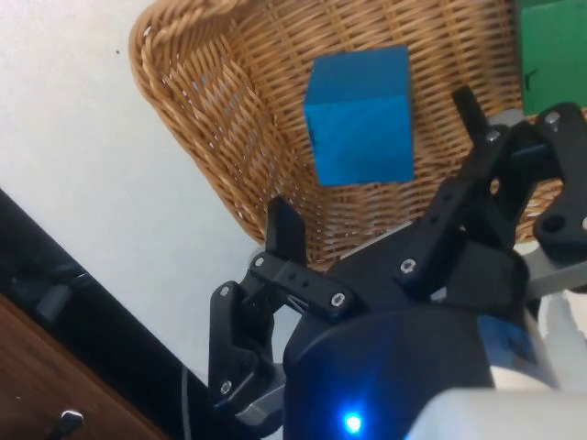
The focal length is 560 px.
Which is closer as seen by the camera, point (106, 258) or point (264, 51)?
point (264, 51)

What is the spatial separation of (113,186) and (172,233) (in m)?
0.06

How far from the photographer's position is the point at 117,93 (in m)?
0.36

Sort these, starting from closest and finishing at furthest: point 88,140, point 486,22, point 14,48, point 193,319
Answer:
point 486,22 → point 14,48 → point 88,140 → point 193,319

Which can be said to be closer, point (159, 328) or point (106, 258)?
point (106, 258)

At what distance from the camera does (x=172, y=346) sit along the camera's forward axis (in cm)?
56.7

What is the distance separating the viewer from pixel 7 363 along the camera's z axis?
2.434 feet

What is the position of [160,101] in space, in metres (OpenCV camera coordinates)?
(-0.067, -0.064, 0.278)

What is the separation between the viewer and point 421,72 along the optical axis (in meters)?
0.30

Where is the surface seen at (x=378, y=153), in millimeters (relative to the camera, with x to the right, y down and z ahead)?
(41, -38, 273)

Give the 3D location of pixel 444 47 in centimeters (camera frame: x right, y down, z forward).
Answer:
(7.7, -9.4, 28.9)

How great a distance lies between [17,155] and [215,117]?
201mm

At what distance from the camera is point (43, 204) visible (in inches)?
17.87

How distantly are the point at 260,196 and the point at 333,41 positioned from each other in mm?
97

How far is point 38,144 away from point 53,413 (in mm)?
556

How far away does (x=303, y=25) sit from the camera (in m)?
0.29

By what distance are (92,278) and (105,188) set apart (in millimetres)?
120

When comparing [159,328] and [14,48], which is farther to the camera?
[159,328]

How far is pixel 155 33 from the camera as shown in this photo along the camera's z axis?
0.828 feet

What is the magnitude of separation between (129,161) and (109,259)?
120mm

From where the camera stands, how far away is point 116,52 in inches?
13.56

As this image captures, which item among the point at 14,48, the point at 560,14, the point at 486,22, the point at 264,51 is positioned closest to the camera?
the point at 560,14

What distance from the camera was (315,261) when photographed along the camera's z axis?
358mm
